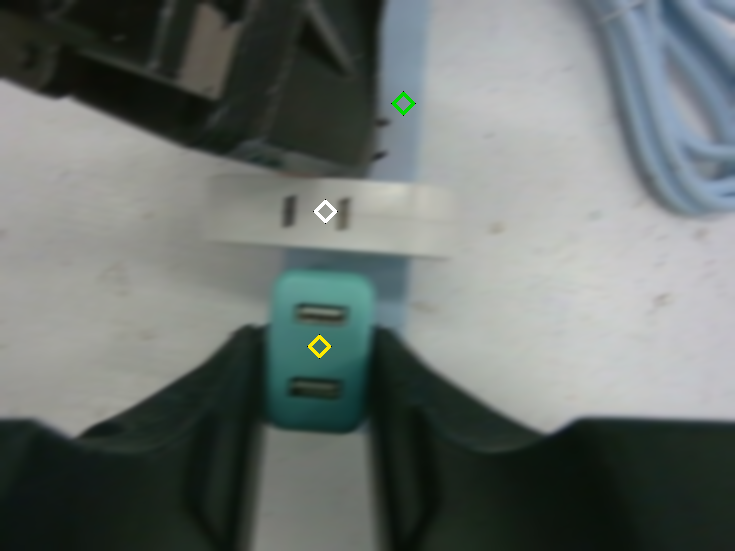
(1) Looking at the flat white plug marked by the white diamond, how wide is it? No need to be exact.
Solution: 2 centimetres
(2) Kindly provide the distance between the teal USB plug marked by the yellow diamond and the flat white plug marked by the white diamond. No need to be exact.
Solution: 3 centimetres
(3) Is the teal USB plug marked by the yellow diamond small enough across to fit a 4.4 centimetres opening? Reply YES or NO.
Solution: YES
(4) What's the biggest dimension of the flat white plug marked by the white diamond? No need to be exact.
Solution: 6 centimetres
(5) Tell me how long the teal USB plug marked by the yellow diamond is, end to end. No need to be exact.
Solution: 4 centimetres
